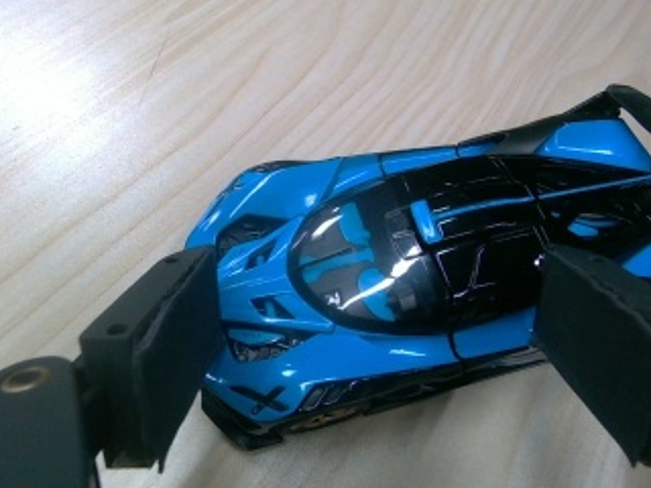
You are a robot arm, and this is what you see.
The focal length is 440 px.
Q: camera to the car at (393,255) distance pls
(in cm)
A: 10.2 centimetres
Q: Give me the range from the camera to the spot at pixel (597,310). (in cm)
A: 7.0 centimetres
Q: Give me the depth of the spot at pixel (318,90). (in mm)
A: 173 millimetres
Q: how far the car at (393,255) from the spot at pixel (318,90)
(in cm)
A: 9.6 centimetres
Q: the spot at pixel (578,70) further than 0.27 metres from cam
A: no
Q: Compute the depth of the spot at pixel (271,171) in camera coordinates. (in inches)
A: 4.6 inches
